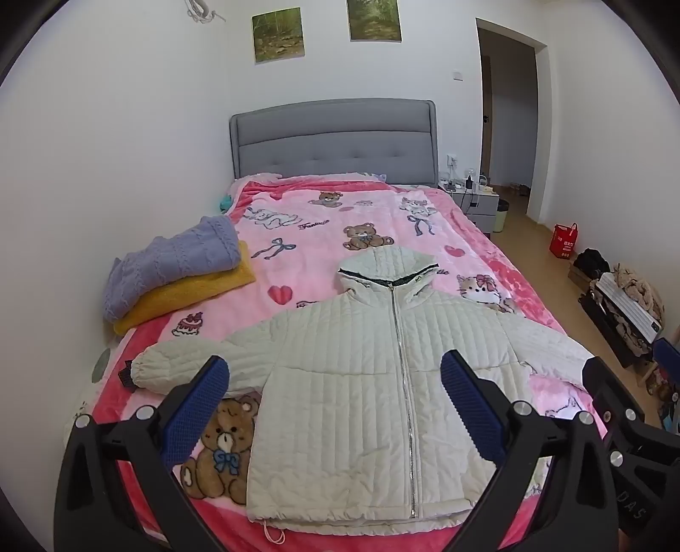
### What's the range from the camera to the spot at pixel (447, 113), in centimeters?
162.8 centimeters

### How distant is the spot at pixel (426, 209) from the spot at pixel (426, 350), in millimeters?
960 millimeters

